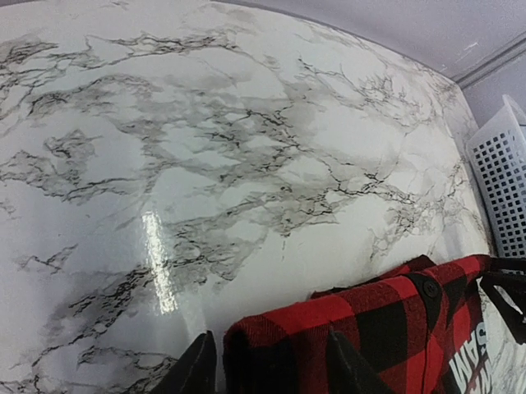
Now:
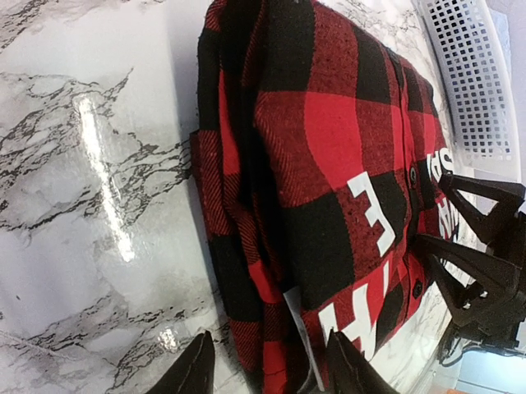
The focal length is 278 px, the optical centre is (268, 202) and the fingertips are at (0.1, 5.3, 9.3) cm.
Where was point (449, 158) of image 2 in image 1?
[484, 331]
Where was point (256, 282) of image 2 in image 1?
out of view
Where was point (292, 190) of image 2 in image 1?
out of view
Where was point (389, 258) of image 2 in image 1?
out of view
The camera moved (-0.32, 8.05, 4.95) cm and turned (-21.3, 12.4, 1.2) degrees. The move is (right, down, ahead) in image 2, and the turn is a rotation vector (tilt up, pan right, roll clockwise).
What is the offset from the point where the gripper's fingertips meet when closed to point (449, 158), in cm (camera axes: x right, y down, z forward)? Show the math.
Match in image 1: (484, 331)
Lens distortion: too large to triangulate
Depth by eye ≈ 25.2 cm
Right of the camera ≈ 19.5 cm
Down from the camera ≈ -4.7 cm
From the fingertips = (right, down, depth) − fingertips = (19.5, -4.7, 25.2) − (0.1, 5.3, 9.3) = (19.4, -10.0, 15.9) cm
If I closed now, would that point be between the fingertips? no
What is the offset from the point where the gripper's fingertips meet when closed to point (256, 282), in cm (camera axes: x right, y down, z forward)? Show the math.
Match in image 1: out of view, so can't triangulate
Depth by eye ≈ 10.5 cm
Right of the camera = (x − centre x) × depth ÷ focal length = (256 − 268) × 10.5 ÷ 278 = -0.5 cm
Down from the camera = (y − centre y) × depth ÷ focal length = (282 − 202) × 10.5 ÷ 278 = 3.0 cm
From the fingertips = (right, down, depth) − fingertips = (-0.5, 3.0, 10.5) − (0.1, 5.3, 9.3) = (-0.6, -2.3, 1.2) cm
If I closed now, would that point be between the fingertips? no
